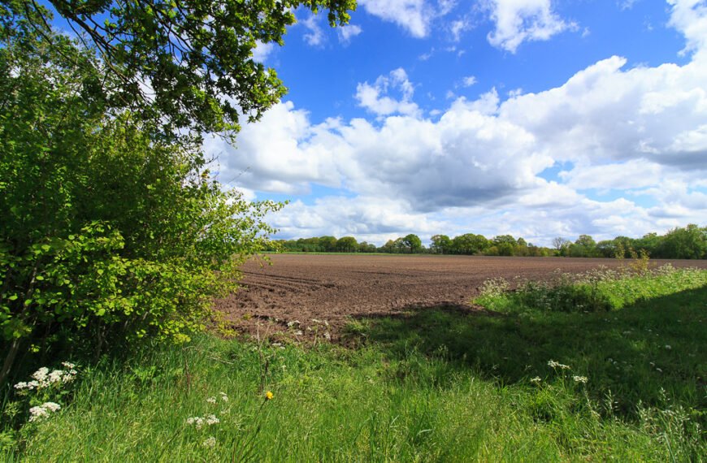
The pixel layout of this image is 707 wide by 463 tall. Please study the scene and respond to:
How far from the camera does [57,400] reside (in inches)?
126

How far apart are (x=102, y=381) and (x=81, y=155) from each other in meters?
2.58

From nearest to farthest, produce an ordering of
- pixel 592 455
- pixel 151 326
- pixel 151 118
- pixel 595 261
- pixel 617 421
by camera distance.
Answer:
pixel 592 455
pixel 617 421
pixel 151 326
pixel 151 118
pixel 595 261

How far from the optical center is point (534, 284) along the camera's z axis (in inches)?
464

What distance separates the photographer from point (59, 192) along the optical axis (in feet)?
10.0

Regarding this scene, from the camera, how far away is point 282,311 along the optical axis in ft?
33.3

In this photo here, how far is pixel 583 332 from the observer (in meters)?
6.91

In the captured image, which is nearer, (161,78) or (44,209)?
(44,209)

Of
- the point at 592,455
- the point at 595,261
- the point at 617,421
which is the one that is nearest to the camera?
the point at 592,455

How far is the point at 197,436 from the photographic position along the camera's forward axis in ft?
8.39

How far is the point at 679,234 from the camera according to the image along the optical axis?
69062 mm

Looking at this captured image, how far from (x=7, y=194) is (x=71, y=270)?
89cm

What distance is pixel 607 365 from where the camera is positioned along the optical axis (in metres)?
5.05

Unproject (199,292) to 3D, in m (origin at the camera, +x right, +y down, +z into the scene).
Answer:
(-2.27, 0.89, 4.55)

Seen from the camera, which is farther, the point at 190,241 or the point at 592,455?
the point at 190,241

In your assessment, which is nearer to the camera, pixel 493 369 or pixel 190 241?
pixel 190 241

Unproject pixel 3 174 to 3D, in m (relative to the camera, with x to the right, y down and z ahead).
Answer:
(-3.27, -0.54, 2.88)

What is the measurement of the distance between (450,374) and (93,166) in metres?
5.62

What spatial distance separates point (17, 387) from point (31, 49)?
436cm

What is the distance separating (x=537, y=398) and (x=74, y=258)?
5624 millimetres

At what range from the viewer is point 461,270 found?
32.0 metres

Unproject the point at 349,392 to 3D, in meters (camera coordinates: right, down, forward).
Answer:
(-0.05, 2.13, 4.06)

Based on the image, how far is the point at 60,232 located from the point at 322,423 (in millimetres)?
3224
